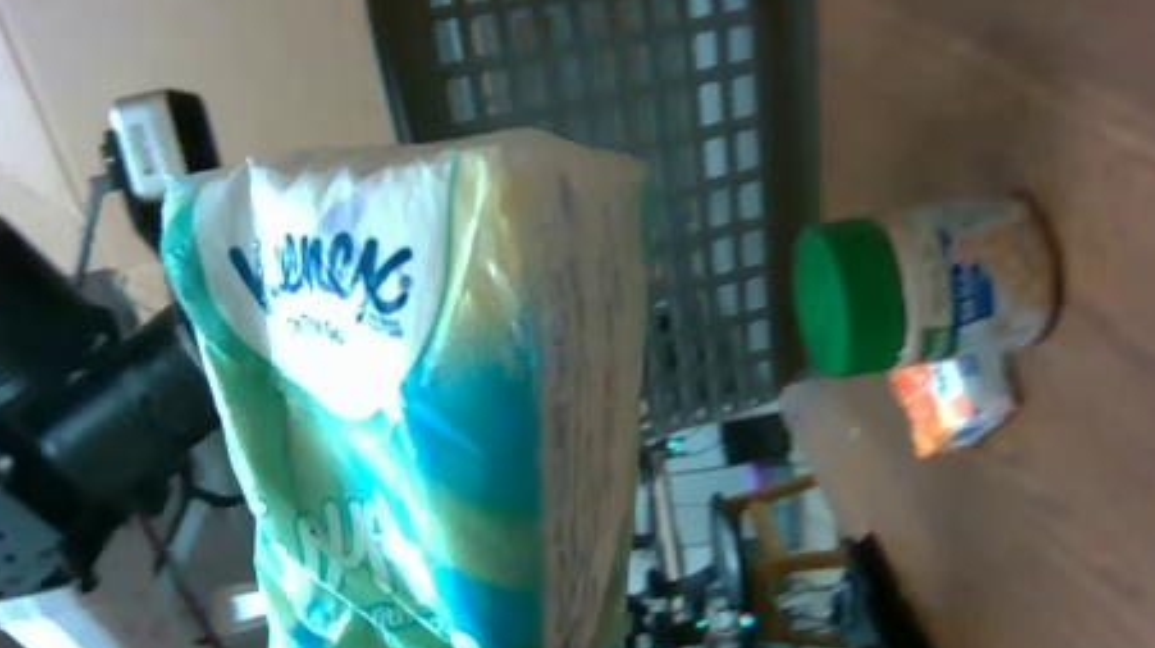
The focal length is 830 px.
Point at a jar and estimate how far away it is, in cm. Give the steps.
Pixel: (923, 280)
Edges: (912, 211), (937, 360)
Span in the image = √((937 − 912)² + (360 − 211)²) = 151 px
Physical span ≈ 5.9 cm
Distance from the camera = focal length × physical span / span in the image = 830 × 5.9 / 151 = 32.4 cm
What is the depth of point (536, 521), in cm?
7.5
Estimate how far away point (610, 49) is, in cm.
51.9
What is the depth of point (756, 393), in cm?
65.8
